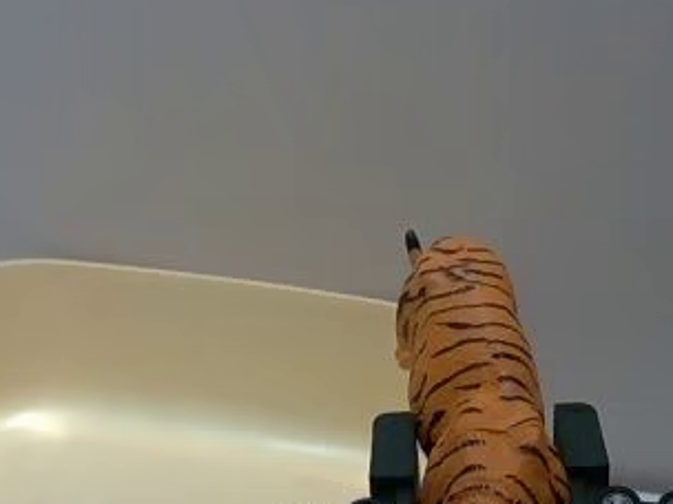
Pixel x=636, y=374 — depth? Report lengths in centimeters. ~37.1 centimeters.
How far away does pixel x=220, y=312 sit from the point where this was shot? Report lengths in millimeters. ~405 millimeters.
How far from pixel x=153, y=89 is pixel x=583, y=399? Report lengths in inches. ~9.0 inches.
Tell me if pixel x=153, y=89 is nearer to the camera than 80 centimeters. Yep.
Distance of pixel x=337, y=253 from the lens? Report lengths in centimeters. ~38.4 centimeters.
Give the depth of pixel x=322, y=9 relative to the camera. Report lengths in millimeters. ~333 millimeters.
